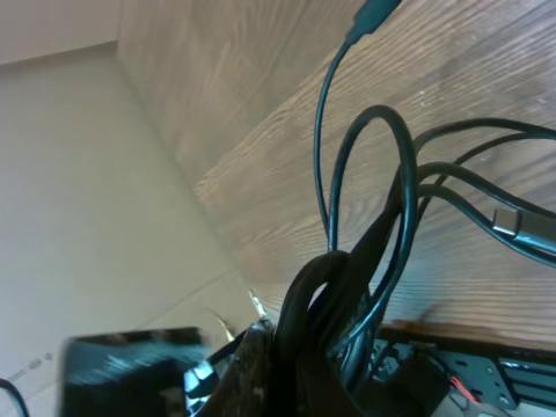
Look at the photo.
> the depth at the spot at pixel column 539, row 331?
Somewhere near 14.1 inches.
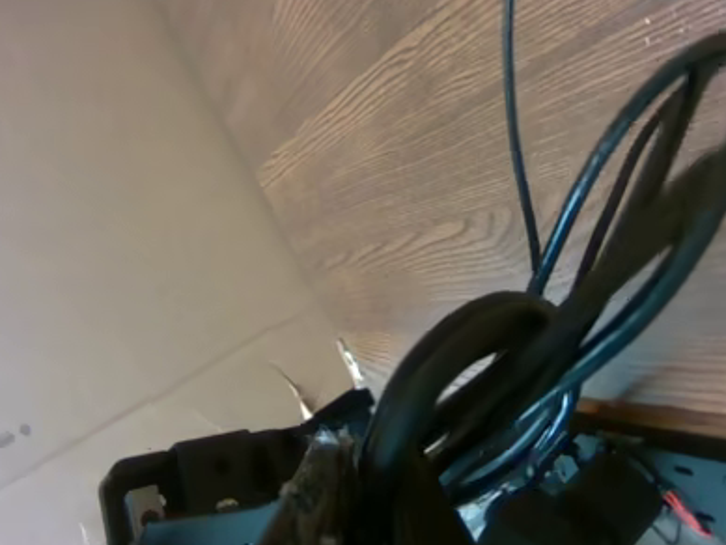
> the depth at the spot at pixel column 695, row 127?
Somewhere near 12.8 inches.
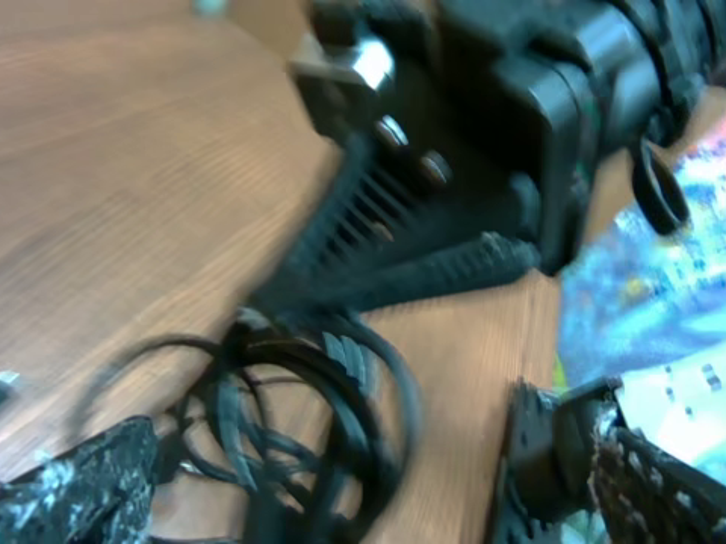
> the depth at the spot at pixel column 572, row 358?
Somewhere near 40.5 inches.
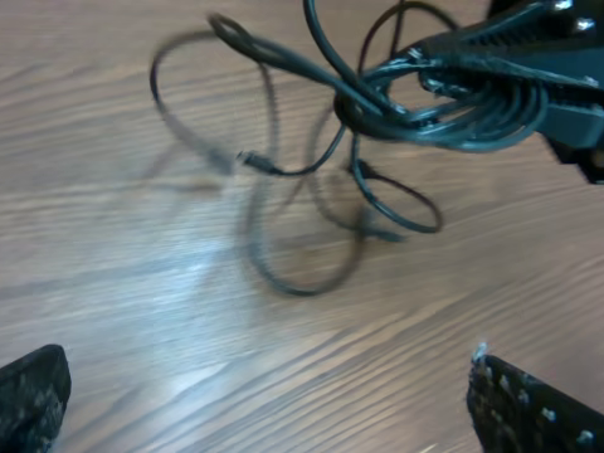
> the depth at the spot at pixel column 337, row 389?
Somewhere near 13.6 inches.
